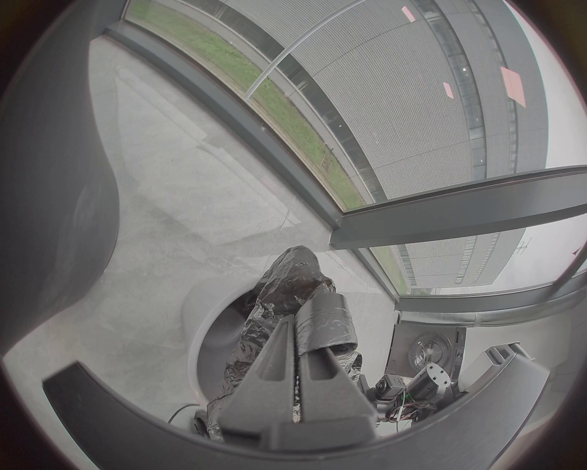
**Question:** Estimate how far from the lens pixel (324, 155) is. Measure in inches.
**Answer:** Approximately 21.7 in.

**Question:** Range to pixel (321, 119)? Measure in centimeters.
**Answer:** Around 44.7 cm.

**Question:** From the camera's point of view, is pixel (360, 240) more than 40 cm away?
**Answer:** Yes.

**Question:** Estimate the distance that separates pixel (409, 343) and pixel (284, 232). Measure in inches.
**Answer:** That's roughly 72.7 in.

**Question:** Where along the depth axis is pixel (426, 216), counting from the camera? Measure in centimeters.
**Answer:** 43.6 cm.

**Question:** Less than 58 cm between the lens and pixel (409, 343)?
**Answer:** No.

